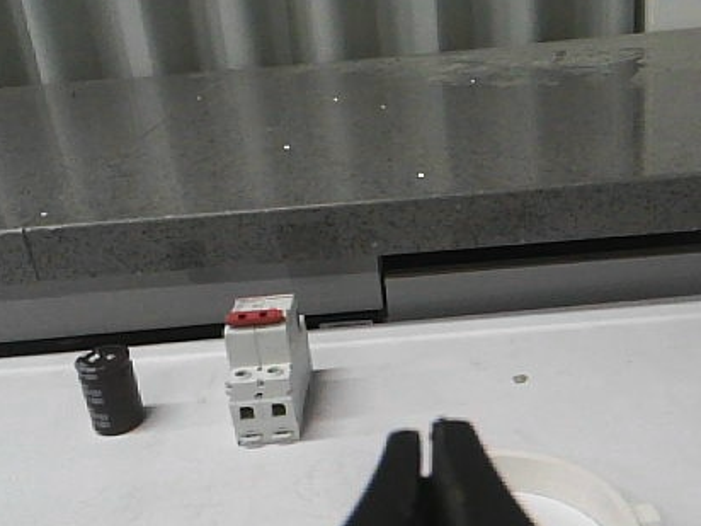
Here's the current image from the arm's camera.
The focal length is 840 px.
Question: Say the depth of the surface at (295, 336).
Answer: About 49.8 cm.

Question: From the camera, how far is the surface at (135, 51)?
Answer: About 107.6 cm.

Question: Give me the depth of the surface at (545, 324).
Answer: About 57.3 cm.

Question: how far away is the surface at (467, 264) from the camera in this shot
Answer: About 59.2 cm.

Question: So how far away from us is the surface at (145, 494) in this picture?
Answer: About 45.7 cm.

